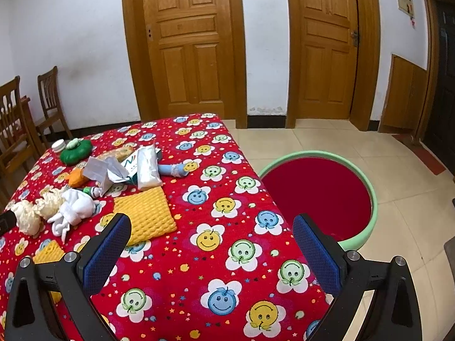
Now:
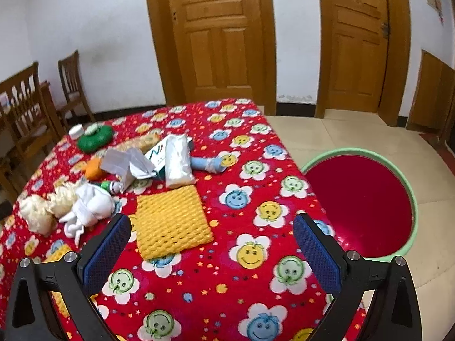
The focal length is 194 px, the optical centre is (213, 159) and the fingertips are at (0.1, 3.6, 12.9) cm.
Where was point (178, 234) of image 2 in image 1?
[147, 224]
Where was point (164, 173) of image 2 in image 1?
[136, 178]
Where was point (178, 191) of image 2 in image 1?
[147, 191]
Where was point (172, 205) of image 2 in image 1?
[143, 202]
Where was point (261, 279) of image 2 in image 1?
[218, 259]
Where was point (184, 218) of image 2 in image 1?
[152, 211]
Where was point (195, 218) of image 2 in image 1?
[161, 211]
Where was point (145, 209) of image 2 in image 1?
[120, 207]
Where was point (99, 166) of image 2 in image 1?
[81, 174]
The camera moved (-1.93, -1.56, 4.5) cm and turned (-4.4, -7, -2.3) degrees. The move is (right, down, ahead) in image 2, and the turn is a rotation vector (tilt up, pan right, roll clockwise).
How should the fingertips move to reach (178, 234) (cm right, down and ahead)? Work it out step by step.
Same point in image 1: (147, 224)
Lens distortion: small
Without the rotation = (147, 224) rotated by (4.4, 7, 2.3) degrees = (172, 204)
Disparity in y = 204 - 234 = -30 px
Pixels from centre = 204 - 159 = 45 px
Depth = (focal length * move down - pixels from centre * move ahead) / disparity = (194 * (-1.56) - 45 * 4.5) / (-30) = (-302.64 - 202.5) / (-30) = -505.14 / (-30) = 16.8 cm
Right of the camera ~ -3.3 cm
Down from the camera ~ 7.0 cm
Offset = (right, down, depth) - fingertips = (-3.3, 7.0, 16.8) - (0.1, 3.6, 12.9) = (-3.4, 3.4, 3.9) cm
Between the fingers? no
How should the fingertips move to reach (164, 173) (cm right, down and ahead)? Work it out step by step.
Same point in image 1: (136, 178)
Lens distortion: too large to triangulate
Depth by eye ~ 25.9 cm
Right of the camera ~ -6.8 cm
Down from the camera ~ 2.0 cm
Offset = (right, down, depth) - fingertips = (-6.8, 2.0, 25.9) - (0.1, 3.6, 12.9) = (-6.9, -1.6, 13.0) cm
Between the fingers? no
